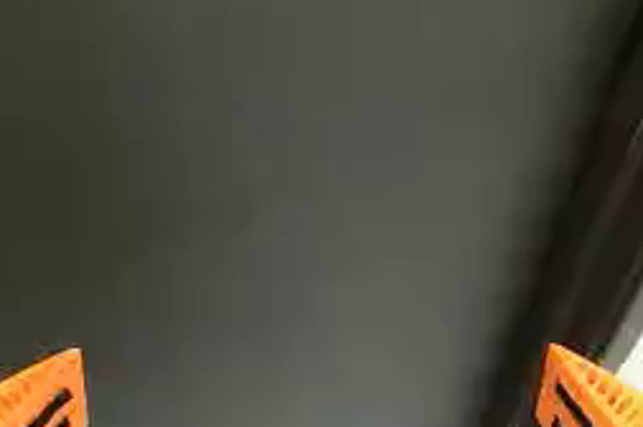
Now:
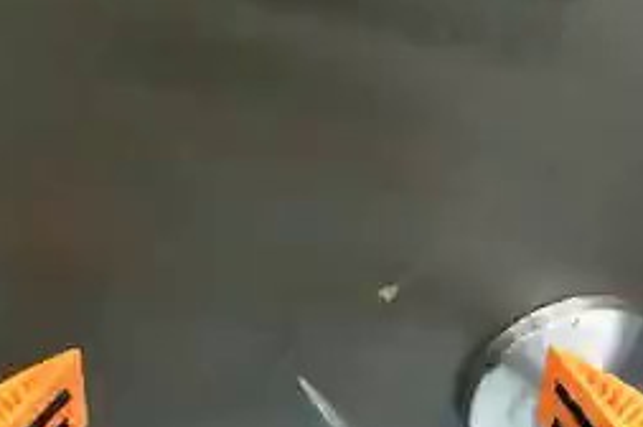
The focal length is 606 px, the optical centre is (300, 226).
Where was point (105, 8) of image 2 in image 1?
out of view
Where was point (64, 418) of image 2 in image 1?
on the gripper
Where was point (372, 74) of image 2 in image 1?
out of view
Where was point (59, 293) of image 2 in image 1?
out of view
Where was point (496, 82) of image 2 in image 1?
out of view
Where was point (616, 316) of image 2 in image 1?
out of view
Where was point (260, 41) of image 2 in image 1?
out of view
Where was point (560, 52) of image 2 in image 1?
out of view
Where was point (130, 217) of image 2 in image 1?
out of view
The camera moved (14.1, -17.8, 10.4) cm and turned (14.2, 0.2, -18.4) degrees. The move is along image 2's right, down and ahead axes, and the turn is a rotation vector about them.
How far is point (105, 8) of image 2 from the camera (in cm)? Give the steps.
In image 1: out of view, so can't triangulate
Depth ≈ 16.1 cm
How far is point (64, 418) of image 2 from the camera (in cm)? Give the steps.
In image 1: it moves with the camera, so can't triangulate
Depth ≈ 17.6 cm
